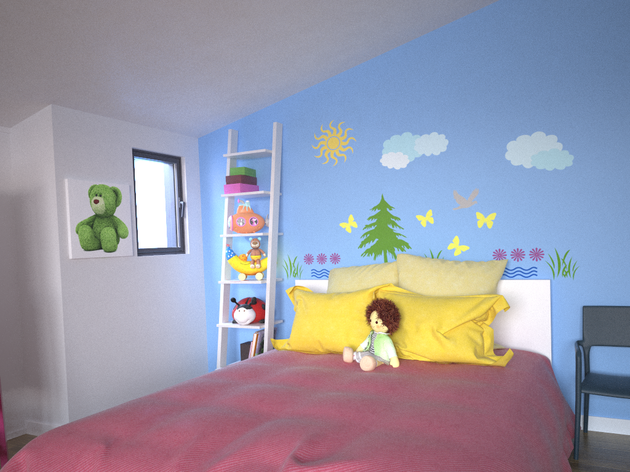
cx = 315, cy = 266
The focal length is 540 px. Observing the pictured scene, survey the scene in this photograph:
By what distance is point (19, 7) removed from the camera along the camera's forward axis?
2091mm

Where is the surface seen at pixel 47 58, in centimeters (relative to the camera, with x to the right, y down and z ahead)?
(-122, -95, 249)

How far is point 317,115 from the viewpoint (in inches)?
139

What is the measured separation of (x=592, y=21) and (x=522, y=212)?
102cm

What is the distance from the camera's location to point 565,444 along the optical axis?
236cm

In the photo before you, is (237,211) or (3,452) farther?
(237,211)

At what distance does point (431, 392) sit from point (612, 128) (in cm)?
175

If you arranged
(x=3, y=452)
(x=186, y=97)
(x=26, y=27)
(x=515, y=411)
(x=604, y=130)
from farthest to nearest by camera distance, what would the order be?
1. (x=186, y=97)
2. (x=604, y=130)
3. (x=3, y=452)
4. (x=26, y=27)
5. (x=515, y=411)

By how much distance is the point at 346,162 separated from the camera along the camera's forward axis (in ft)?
11.3

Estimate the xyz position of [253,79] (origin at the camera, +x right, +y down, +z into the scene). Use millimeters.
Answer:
(-367, -1107, 3232)

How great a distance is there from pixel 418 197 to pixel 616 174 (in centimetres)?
104

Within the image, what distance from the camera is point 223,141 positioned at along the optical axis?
3890 mm

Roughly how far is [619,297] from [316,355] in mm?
1586

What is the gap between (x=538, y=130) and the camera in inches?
116

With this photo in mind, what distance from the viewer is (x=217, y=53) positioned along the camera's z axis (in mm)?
2821

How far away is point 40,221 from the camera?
9.89 feet

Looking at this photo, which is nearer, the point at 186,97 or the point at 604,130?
the point at 604,130

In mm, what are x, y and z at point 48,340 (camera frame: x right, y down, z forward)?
(-1484, 418, 3039)

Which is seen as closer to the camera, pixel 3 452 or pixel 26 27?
pixel 26 27

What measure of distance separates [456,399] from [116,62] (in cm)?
221

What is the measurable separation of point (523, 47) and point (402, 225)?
3.85 ft

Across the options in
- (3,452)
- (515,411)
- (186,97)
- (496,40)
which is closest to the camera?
(515,411)

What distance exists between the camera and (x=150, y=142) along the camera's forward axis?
3570mm
